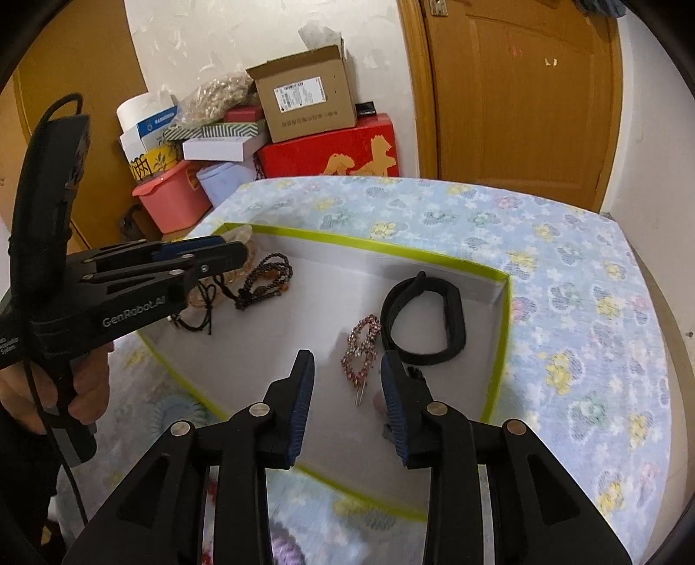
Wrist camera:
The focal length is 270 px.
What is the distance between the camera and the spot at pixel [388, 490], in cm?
about 11.2 cm

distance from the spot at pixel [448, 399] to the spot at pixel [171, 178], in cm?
about 85.3 cm

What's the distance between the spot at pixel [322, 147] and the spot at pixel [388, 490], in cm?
about 75.7 cm

